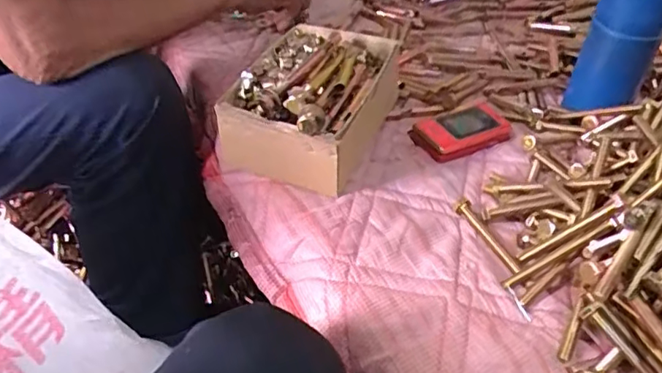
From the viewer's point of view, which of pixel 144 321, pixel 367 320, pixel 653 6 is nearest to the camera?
pixel 367 320

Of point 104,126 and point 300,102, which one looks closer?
point 300,102

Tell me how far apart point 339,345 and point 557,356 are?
0.539 ft

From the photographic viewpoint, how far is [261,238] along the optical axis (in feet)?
1.76

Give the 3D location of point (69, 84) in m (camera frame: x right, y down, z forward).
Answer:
(-0.262, -0.102, 0.562)

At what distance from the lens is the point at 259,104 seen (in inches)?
21.20

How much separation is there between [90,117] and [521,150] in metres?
0.45

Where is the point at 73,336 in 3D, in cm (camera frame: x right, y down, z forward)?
(-24.2, 14.1, 52.9)

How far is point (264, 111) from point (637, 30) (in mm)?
397

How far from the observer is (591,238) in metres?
0.46

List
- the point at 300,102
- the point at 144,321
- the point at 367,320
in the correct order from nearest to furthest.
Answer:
the point at 367,320, the point at 300,102, the point at 144,321

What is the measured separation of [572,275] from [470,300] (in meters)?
0.10

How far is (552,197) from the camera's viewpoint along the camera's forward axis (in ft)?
1.68

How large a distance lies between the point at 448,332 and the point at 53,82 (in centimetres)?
45.1

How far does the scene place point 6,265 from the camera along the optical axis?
486 mm

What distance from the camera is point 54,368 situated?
19.86 inches

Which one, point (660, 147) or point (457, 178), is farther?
point (457, 178)

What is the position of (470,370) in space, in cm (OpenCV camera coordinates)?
(10.1, 13.2, 40.5)

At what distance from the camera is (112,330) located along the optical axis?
23.19 inches

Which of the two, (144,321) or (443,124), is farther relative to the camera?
(144,321)

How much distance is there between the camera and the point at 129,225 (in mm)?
676

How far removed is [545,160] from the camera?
0.59 meters

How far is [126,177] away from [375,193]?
0.28 m
